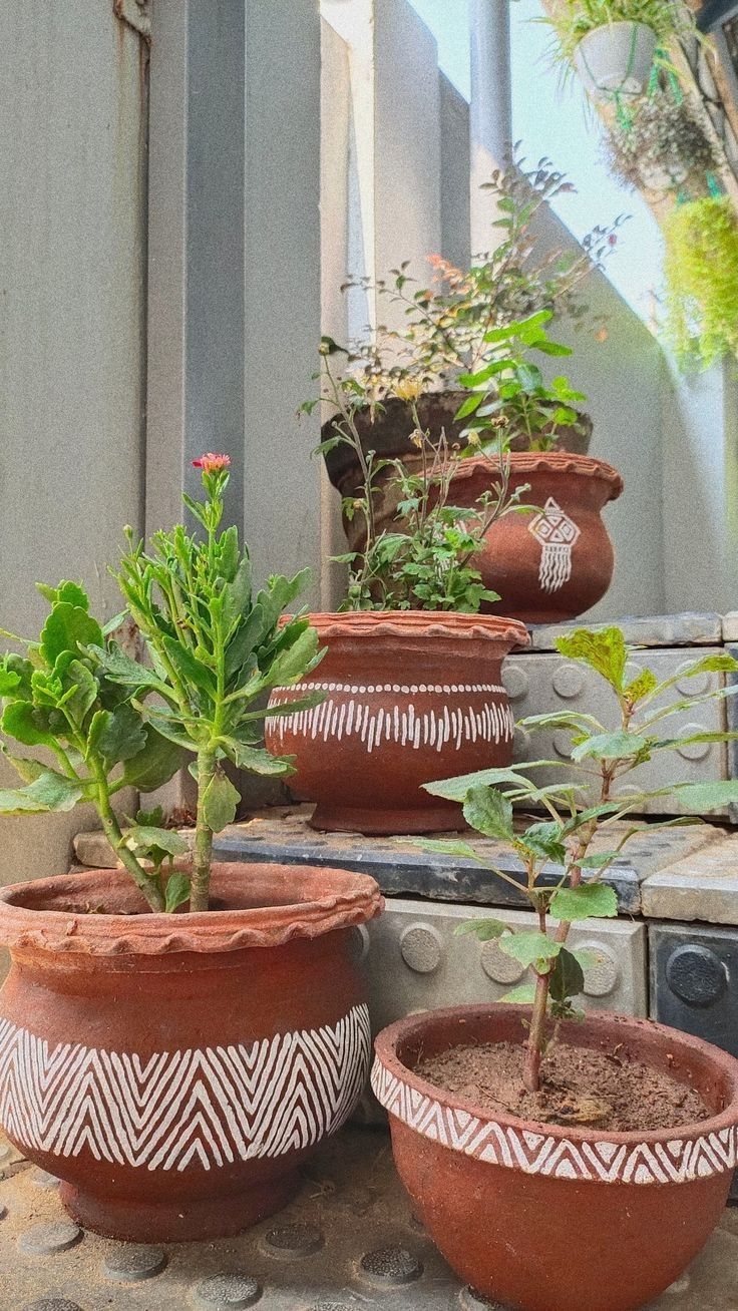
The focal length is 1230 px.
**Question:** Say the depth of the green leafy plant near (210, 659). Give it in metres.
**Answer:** 0.86

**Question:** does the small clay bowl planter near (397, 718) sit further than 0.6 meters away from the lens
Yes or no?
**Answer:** Yes

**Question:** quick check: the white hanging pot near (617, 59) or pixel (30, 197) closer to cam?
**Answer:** pixel (30, 197)

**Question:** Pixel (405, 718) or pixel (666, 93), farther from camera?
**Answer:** pixel (666, 93)

